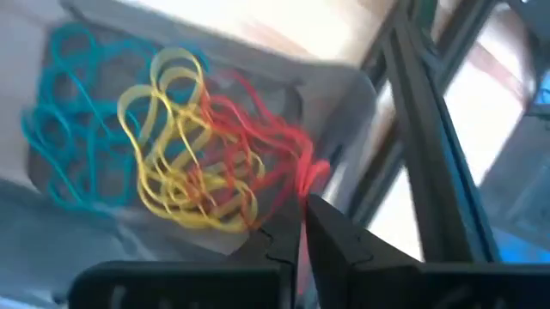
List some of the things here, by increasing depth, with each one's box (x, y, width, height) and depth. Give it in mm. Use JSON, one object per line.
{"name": "gray plastic bin", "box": [0, 0, 376, 307], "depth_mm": 196}
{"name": "yellow rubber band", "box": [118, 48, 148, 185], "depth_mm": 210}

